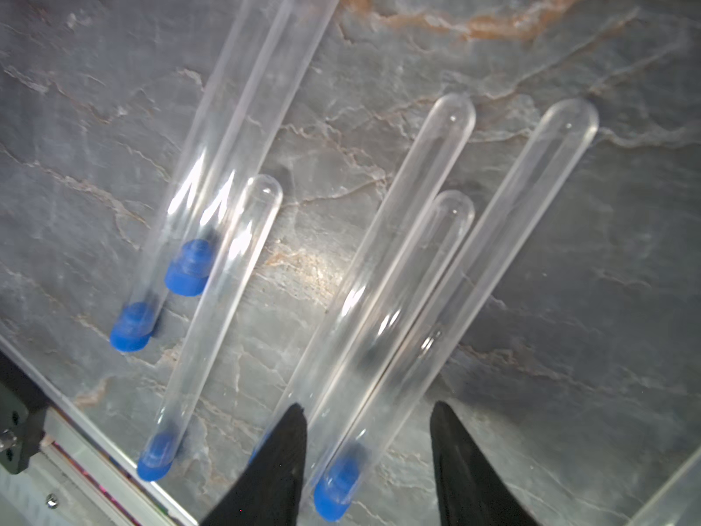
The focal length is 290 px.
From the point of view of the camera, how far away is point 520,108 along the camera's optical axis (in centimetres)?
8.3

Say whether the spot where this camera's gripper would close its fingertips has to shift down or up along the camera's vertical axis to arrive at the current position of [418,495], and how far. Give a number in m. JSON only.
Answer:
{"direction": "down", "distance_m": 0.040}

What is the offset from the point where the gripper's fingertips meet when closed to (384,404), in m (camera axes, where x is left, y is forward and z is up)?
(-0.008, 0.022, -0.004)

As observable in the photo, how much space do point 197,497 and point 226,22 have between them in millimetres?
215

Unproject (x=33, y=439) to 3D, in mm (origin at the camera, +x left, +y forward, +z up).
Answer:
(211, 212, -110)

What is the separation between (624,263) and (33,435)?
1.097 feet

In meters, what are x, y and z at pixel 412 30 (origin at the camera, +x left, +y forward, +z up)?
(-0.020, 0.089, 0.067)

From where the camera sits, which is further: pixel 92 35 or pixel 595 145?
pixel 92 35

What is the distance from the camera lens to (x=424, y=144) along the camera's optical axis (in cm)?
9.4

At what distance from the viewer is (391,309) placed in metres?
0.109

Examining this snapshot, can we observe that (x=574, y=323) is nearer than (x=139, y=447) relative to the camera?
Yes

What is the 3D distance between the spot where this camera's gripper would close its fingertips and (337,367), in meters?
0.029

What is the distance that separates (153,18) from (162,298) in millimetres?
112

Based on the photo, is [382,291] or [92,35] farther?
[92,35]

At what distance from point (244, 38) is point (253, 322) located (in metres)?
0.104

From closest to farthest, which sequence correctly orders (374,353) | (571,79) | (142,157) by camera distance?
1. (571,79)
2. (374,353)
3. (142,157)

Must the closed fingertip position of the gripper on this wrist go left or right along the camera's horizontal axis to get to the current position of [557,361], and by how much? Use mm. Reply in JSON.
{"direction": "right", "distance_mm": 62}

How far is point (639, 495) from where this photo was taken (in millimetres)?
93

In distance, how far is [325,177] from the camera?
0.108 metres

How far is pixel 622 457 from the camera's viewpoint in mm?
92

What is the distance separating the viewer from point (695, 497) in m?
0.087

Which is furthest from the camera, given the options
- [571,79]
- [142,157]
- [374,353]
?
[142,157]

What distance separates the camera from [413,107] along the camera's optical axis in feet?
0.307

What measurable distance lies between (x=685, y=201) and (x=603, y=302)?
0.032 meters

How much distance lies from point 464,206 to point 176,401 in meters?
0.162

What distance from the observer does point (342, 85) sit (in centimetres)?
10.0

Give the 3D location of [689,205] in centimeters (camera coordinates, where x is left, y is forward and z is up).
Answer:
(-9.2, 7.4, 1.5)
